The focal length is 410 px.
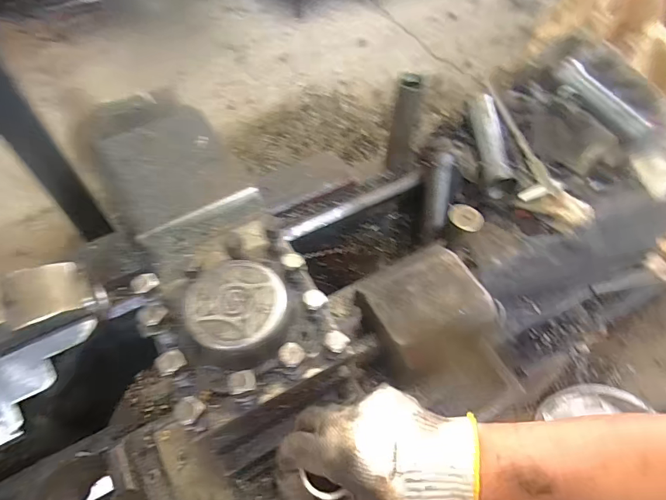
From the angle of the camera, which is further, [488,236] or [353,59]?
[353,59]

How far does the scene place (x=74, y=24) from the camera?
82.52 inches

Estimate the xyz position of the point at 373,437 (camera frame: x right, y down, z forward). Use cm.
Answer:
(2.9, 13.5, 29.7)

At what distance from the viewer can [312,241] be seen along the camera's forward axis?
2.459 feet

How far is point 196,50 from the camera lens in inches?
89.08

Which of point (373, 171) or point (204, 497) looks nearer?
point (204, 497)

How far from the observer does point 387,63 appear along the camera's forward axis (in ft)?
7.309

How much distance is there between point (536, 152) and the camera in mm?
700

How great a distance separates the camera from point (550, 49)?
93.9 centimetres

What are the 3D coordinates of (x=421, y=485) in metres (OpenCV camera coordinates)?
(0.061, 0.161, 0.283)

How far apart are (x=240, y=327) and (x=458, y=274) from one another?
28.0 cm

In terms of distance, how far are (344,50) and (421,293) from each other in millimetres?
2141

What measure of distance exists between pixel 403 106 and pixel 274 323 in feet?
1.480

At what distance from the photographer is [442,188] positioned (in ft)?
2.382

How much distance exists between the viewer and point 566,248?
2.241ft

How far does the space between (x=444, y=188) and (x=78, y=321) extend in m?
0.576

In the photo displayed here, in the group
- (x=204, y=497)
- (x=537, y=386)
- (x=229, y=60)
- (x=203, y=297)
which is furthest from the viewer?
(x=229, y=60)

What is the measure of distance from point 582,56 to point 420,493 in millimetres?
943

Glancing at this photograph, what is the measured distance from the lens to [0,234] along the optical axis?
156.2 centimetres

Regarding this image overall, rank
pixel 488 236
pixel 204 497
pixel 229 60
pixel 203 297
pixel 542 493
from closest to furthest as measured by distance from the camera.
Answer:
pixel 542 493
pixel 203 297
pixel 204 497
pixel 488 236
pixel 229 60

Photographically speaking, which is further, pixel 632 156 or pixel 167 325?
pixel 632 156

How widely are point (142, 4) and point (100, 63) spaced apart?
39.0 cm

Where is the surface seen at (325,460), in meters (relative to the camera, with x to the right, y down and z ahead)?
(-0.005, 0.150, 0.294)
